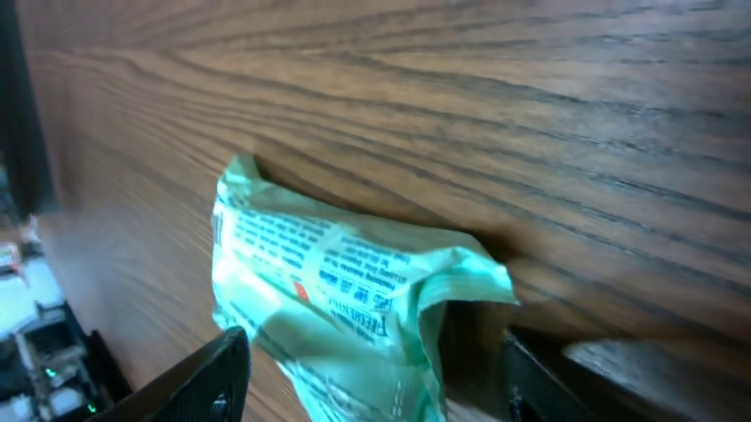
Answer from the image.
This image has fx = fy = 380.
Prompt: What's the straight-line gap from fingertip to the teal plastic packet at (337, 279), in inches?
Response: The gap is 0.8 inches.

